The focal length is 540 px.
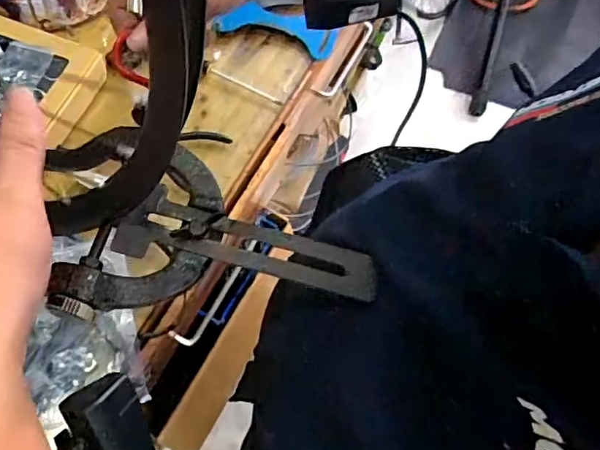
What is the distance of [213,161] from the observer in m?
0.750

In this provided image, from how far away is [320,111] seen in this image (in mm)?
1308

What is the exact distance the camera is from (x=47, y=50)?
70.9 centimetres

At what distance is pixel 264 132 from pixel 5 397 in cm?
63.3

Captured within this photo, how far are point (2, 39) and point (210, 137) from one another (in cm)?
33.1

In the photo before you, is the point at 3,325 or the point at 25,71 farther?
the point at 25,71

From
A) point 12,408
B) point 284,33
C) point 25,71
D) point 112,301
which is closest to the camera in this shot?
point 12,408

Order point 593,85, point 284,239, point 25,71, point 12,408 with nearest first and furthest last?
point 12,408, point 593,85, point 284,239, point 25,71

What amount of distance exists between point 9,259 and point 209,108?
597mm

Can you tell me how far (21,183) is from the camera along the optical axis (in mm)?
225

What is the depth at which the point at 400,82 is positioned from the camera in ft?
6.200

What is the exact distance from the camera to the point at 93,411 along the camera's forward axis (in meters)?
0.234

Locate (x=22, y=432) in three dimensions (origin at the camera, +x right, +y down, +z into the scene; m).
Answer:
(-0.104, 0.078, 0.198)

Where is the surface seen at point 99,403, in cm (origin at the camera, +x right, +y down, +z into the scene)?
(-8.9, 7.8, 23.6)

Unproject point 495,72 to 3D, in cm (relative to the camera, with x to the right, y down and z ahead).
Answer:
(66.0, -54.2, 201.9)

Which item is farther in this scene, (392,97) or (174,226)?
(392,97)

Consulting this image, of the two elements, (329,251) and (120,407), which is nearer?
(120,407)

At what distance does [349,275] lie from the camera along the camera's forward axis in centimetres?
32.3

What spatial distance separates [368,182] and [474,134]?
1.596 meters

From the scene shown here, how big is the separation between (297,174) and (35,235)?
99.4 cm

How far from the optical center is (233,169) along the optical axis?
752 mm

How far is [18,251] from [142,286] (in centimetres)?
10.0

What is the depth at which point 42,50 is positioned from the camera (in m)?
0.705
